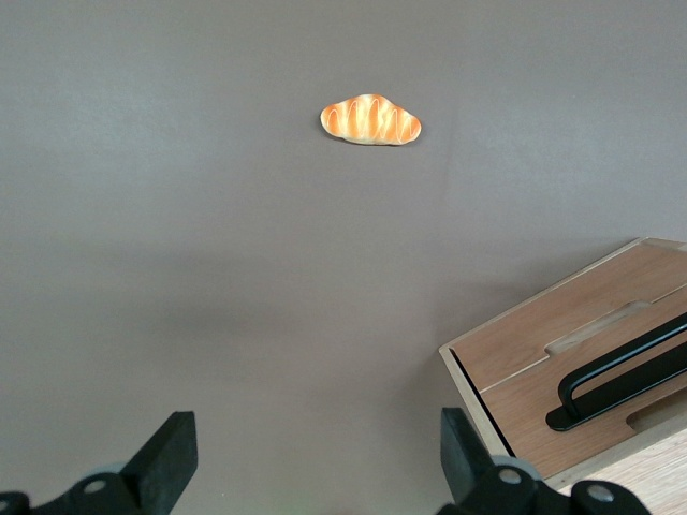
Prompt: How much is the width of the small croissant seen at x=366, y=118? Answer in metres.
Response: 0.06 m

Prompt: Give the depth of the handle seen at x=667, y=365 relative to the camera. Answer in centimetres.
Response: 35 cm

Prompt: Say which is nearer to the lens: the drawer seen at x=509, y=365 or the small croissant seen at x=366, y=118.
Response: the drawer

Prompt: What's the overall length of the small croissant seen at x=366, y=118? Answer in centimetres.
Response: 13 cm

